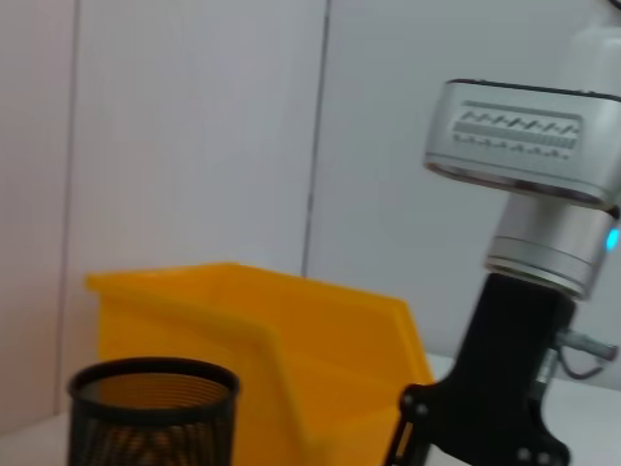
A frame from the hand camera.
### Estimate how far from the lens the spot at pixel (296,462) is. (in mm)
roughly 436 millimeters

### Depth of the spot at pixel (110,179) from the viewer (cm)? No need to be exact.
roughly 63 centimeters

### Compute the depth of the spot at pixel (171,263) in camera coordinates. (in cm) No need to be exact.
roughly 71 centimeters

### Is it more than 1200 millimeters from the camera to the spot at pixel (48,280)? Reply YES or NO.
NO

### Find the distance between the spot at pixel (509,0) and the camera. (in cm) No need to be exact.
roughly 84 centimeters

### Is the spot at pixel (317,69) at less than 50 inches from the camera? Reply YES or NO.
YES

